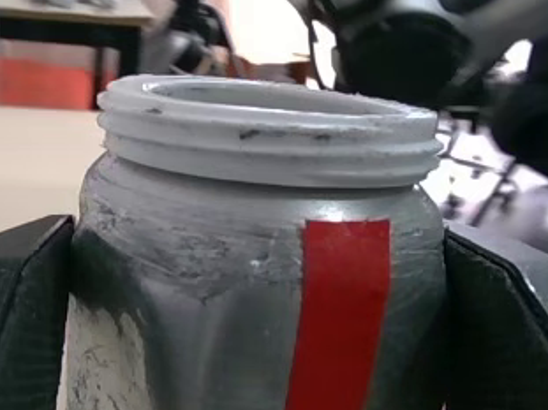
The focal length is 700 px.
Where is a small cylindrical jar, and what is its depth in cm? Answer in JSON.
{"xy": [258, 351], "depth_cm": 7.4}
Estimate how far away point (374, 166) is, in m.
0.077
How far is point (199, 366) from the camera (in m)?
0.075
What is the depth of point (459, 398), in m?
0.084
